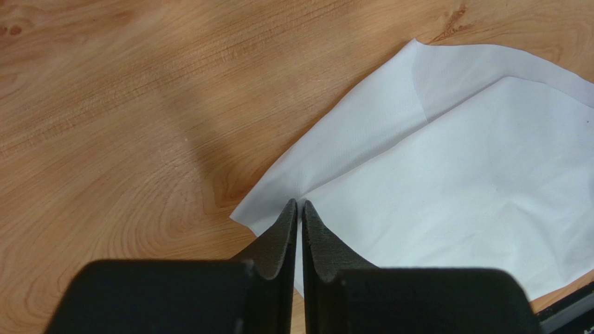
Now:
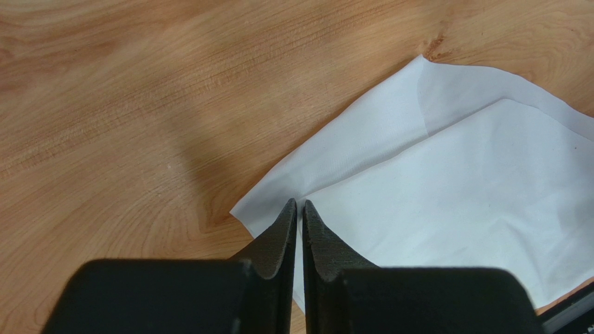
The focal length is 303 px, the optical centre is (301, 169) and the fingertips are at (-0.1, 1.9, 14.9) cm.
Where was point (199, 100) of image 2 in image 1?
[216, 72]
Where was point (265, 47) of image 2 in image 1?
[282, 18]
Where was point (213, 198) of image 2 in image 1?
[230, 171]
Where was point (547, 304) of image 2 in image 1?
[565, 285]
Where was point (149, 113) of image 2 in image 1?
[165, 85]
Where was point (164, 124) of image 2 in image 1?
[180, 96]
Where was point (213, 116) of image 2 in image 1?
[229, 88]
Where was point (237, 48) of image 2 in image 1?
[254, 19]
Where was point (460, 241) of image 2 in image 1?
[467, 228]
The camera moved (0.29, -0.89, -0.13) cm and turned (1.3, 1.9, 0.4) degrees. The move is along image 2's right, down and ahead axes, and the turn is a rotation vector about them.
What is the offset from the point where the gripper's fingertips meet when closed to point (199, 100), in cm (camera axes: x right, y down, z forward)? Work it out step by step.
Match in image 1: (216, 72)
Lens distortion: small
Corrected for the turn = (216, 72) rotated by (-1.3, -1.9, -0.4) degrees = (205, 79)
Parallax in y = 79 - 100 = -21 px
Pixels from centre = 79 - 169 = -90 px
Depth = (focal length * move down - pixels from centre * move ahead) / parallax = (303 * (-0.89) - (-90) * (-0.13)) / (-21) = (-269.67 - 11.7) / (-21) = -281.37 / (-21) = 13.4 cm
Right of the camera = (x - centre x) * depth / focal length = (199 - 301) * 13.4 / 303 = -4.5 cm
Down from the camera = (y - centre y) * depth / focal length = (100 - 169) * 13.4 / 303 = -3.1 cm
Offset = (right, down, depth) - fingertips = (-4.5, -3.1, 13.4) - (-0.1, 1.9, 14.9) = (-4.4, -5.0, -1.5) cm
Between the fingers? no
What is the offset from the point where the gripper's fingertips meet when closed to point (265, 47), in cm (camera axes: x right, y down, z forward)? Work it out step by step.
Match in image 1: (282, 18)
Lens distortion: small
Corrected for the turn = (282, 18) rotated by (-1.3, -1.9, -0.4) degrees = (271, 26)
Parallax in y = 26 - 47 = -21 px
Pixels from centre = 26 - 169 = -143 px
Depth = (focal length * move down - pixels from centre * move ahead) / parallax = (303 * (-0.89) - (-143) * (-0.13)) / (-21) = (-269.67 - 18.59) / (-21) = -288.26 / (-21) = 13.7 cm
Right of the camera = (x - centre x) * depth / focal length = (265 - 301) * 13.7 / 303 = -1.6 cm
Down from the camera = (y - centre y) * depth / focal length = (47 - 169) * 13.7 / 303 = -5.5 cm
Offset = (right, down, depth) - fingertips = (-1.6, -5.5, 13.7) - (-0.1, 1.9, 14.9) = (-1.5, -7.4, -1.2) cm
Between the fingers? no
